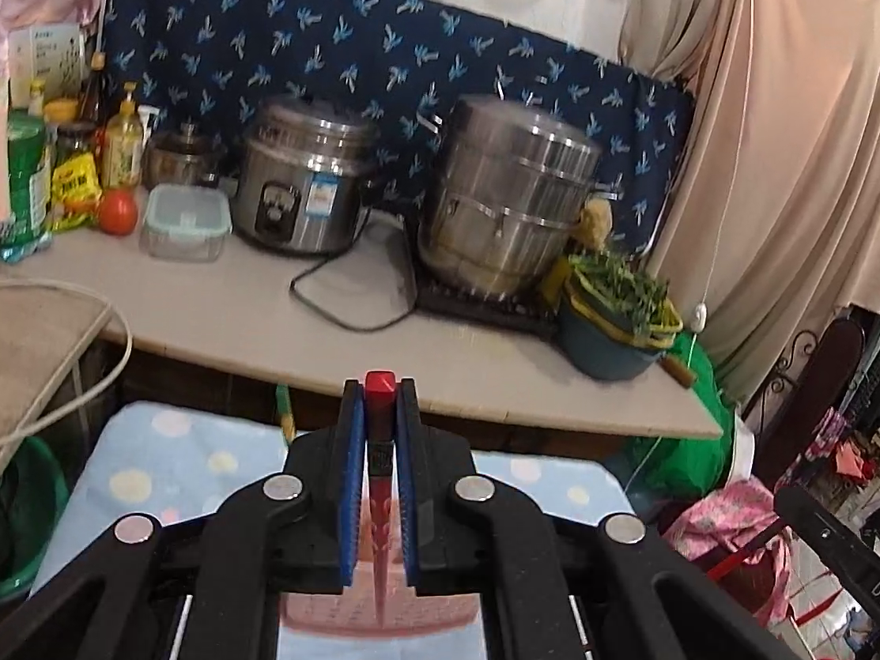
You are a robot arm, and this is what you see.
Operator: Which direction, right or left, would a robot push the lidded box located at <185, 219> to get it to the steel steamer pot located at <507, 195>?
Robot: right
Operator: Does the steel steamer pot located at <507, 195> have a width smaller than 170 mm?
Robot: no
Operator: As the camera sees it, how much left or right, up or down, and forward or back does the rice cooker located at <299, 185> need to travel to get to the lidded box located at <185, 219>?
Robot: left by 187 mm, then down by 59 mm, then back by 45 mm
